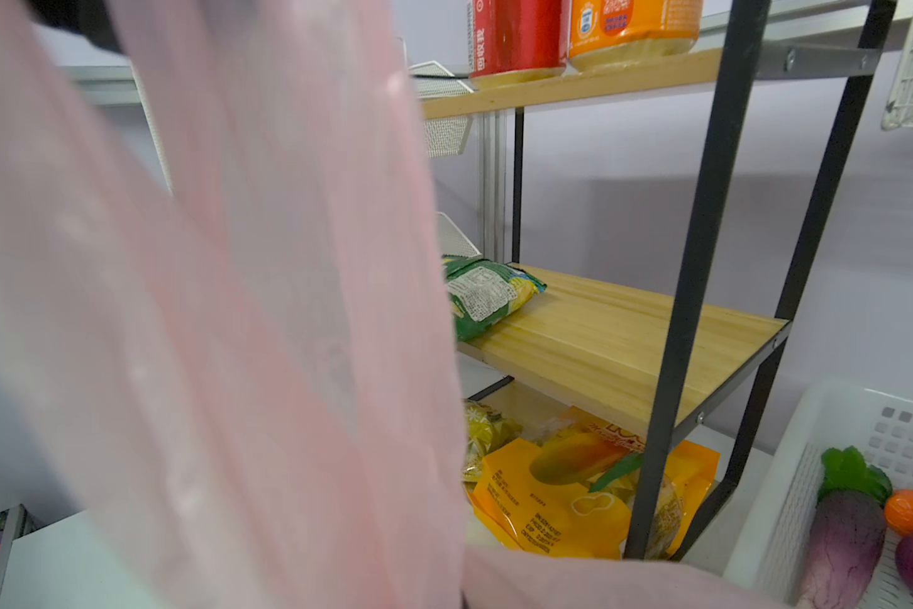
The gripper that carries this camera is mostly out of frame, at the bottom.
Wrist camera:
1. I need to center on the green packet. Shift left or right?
right
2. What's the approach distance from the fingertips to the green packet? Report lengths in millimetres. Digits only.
301
